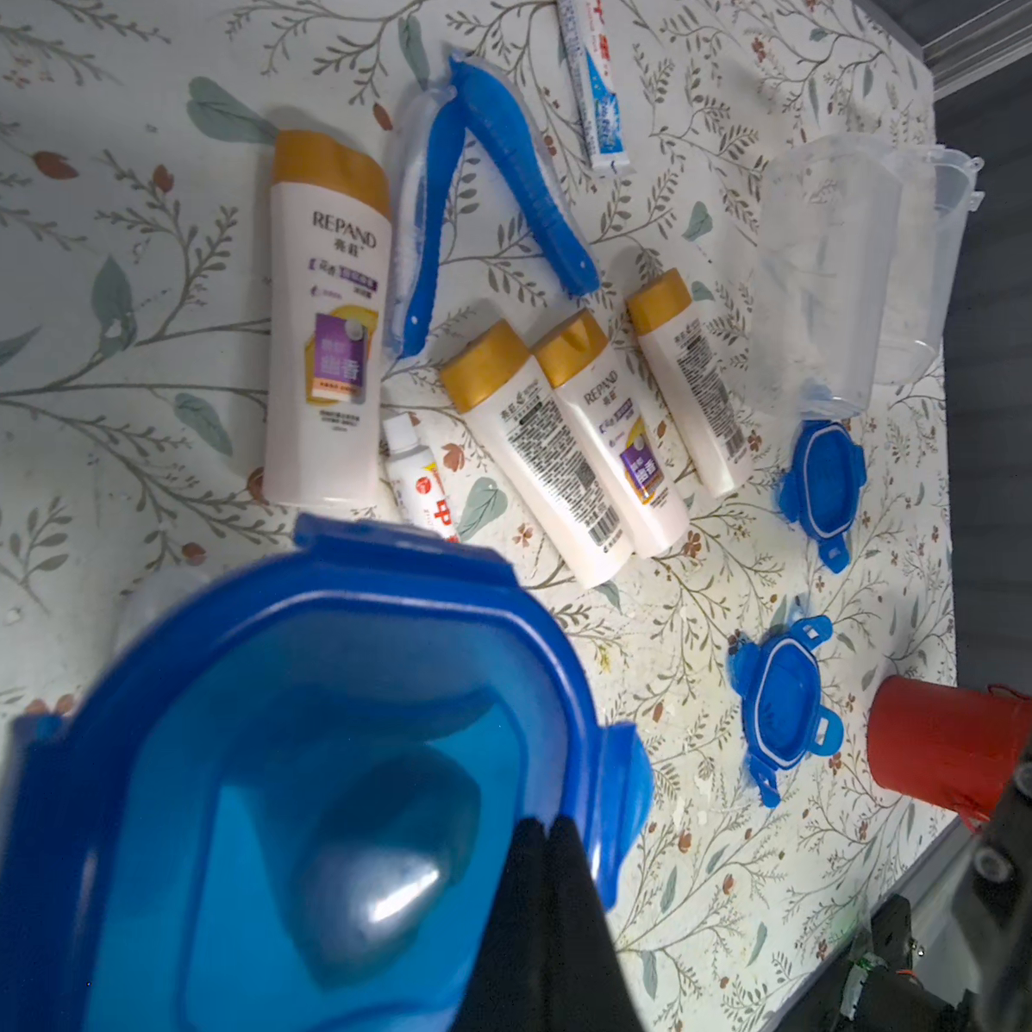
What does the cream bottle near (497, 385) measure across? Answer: approximately 1.3 inches
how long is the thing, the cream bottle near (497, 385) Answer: approximately 4.6 inches
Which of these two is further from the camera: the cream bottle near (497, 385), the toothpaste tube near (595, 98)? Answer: the toothpaste tube
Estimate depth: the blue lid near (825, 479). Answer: approximately 17.2 inches
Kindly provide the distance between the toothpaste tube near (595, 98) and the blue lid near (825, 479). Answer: approximately 11.6 inches
